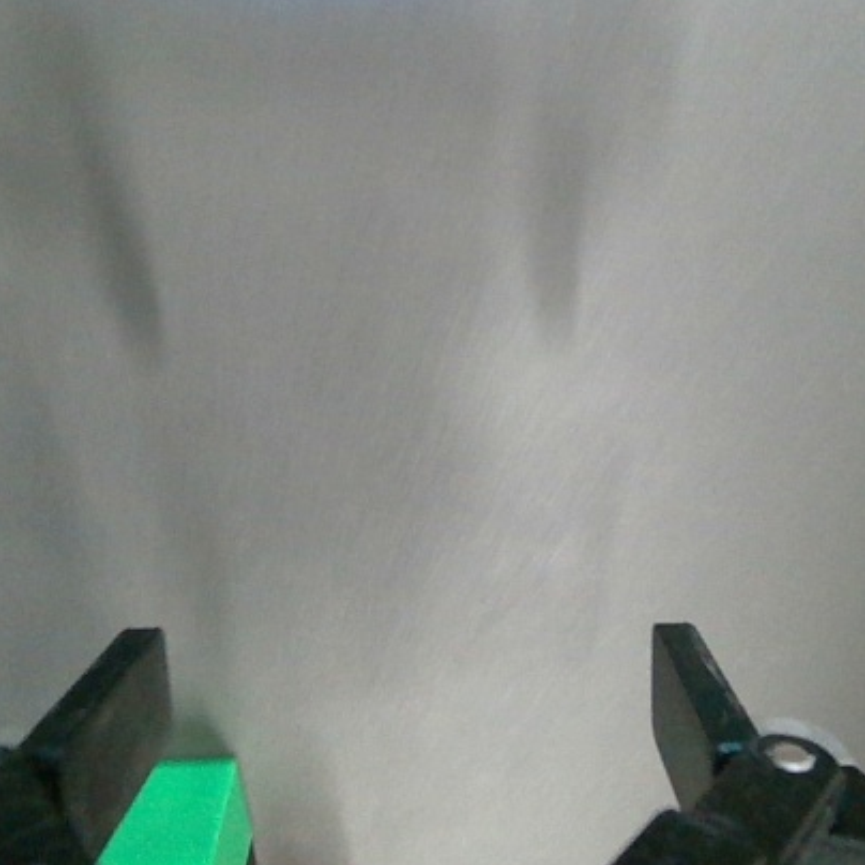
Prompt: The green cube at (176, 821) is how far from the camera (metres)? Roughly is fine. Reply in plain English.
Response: It's 0.22 m away.

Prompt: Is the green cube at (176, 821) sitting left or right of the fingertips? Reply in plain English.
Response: It's left for the green cube at (176, 821).

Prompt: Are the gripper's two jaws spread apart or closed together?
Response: The two jaws are spread apart.

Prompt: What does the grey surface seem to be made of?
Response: It looks like brushed metal.

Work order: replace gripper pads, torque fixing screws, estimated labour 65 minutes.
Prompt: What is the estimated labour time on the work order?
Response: The estimated labour time is 65 minutes.

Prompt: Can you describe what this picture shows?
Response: Two dark gripper jaws reach in from the lower corners over a shiny grey surface, with a bright green block beside the left jaw.

